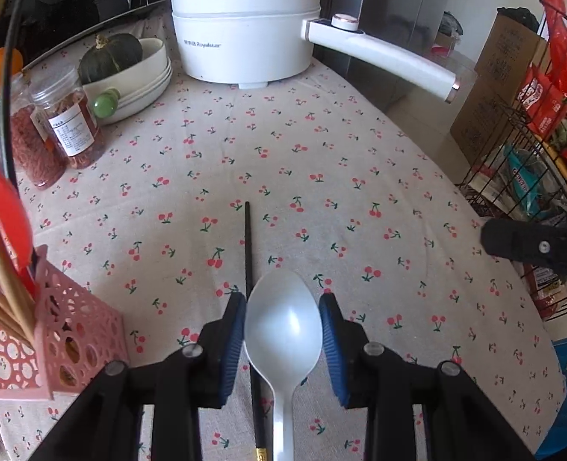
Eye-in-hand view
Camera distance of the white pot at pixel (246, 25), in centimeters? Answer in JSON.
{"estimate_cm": 24.4}
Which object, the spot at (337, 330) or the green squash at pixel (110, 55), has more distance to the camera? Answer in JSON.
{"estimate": "green squash at pixel (110, 55)"}
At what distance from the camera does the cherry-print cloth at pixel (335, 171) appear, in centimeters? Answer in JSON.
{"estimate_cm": 26.3}
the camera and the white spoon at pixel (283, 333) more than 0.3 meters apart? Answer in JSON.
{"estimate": false}
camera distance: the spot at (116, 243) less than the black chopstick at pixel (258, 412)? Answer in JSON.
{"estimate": false}
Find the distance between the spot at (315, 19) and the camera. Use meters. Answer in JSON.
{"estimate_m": 0.269}
